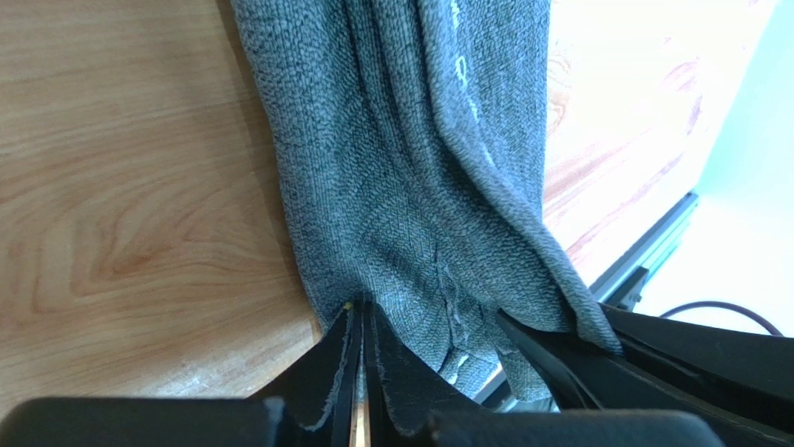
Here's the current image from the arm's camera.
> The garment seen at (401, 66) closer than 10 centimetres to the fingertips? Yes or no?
yes
